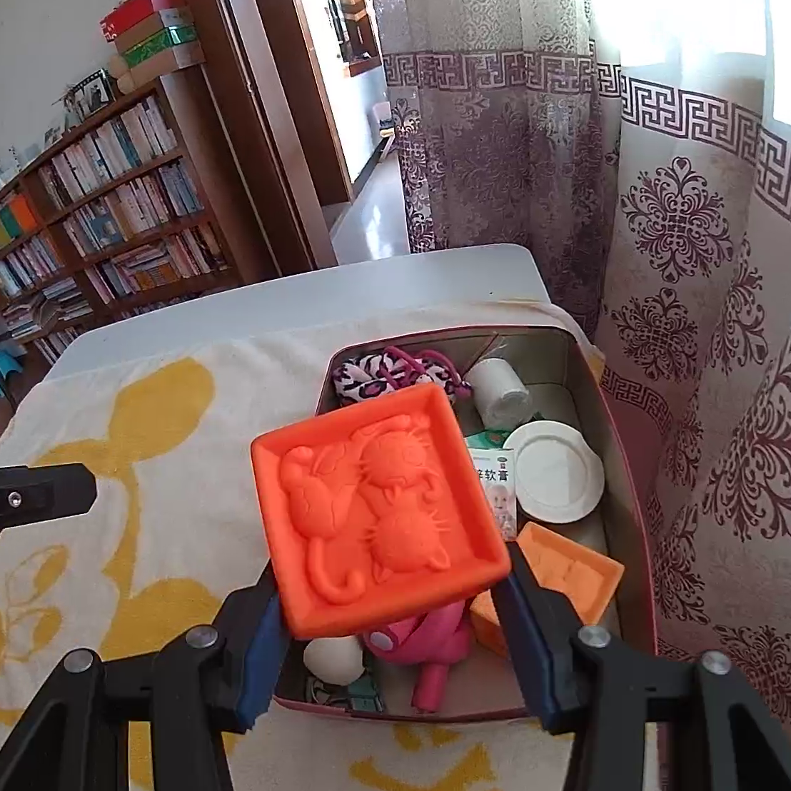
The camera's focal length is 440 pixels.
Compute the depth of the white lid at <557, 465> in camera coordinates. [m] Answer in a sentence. The white lid at <557, 465> lies at roughly 0.251 m from the camera.
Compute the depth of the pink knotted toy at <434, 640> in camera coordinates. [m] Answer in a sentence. The pink knotted toy at <434, 640> lies at roughly 0.181 m from the camera.
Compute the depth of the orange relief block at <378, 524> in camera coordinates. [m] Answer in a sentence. The orange relief block at <378, 524> lies at roughly 0.100 m from the camera.
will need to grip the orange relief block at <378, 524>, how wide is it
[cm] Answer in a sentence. Side to side, the width of the orange relief block at <378, 524> is about 5.2 cm.
